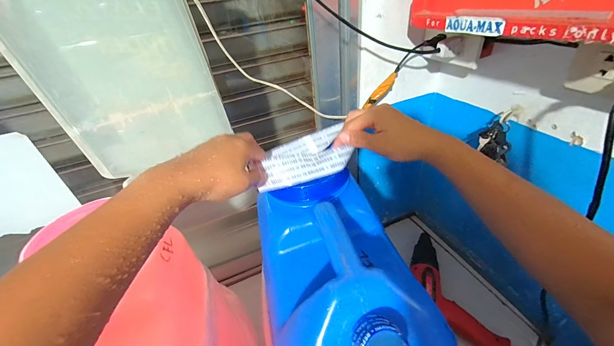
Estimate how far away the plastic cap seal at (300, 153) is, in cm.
35.9
